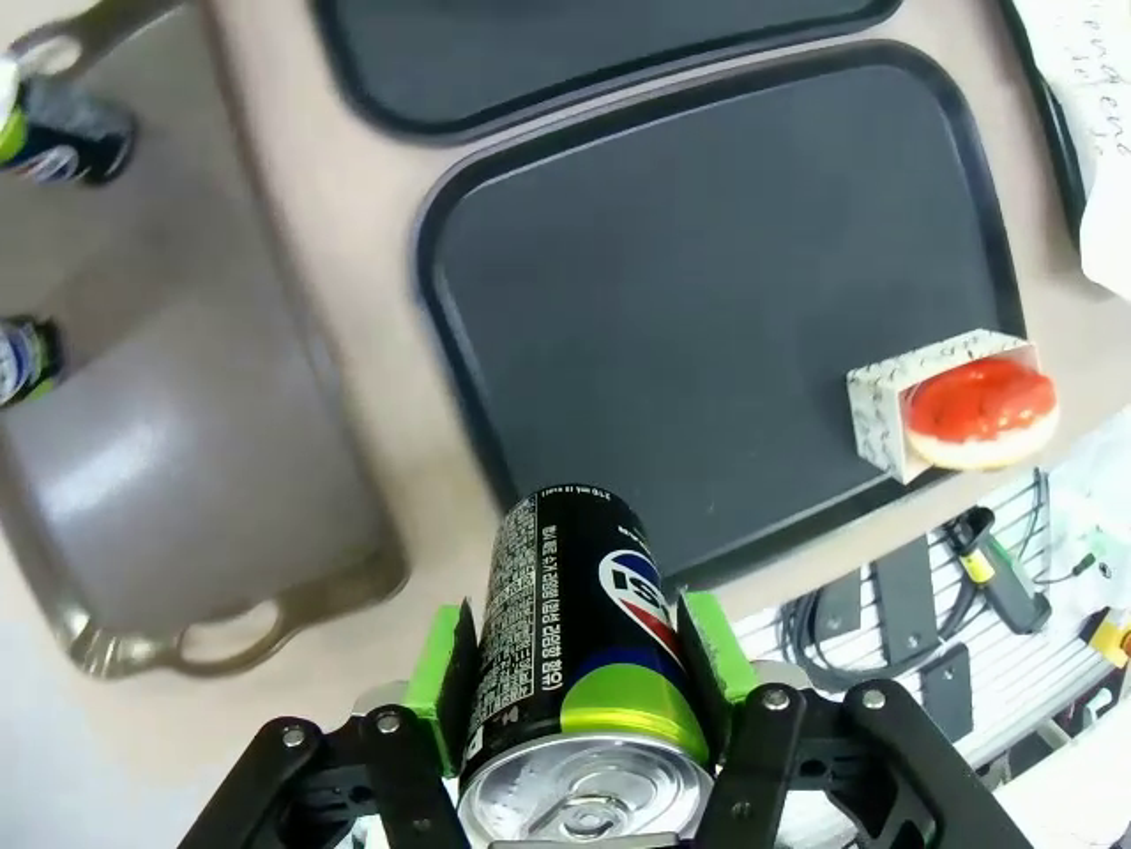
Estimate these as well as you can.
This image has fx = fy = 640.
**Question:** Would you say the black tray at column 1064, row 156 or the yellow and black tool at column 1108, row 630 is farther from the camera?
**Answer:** the yellow and black tool

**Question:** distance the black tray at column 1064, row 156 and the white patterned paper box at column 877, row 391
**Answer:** 23.2 cm

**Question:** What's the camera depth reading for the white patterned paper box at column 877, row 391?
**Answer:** 31.7 cm

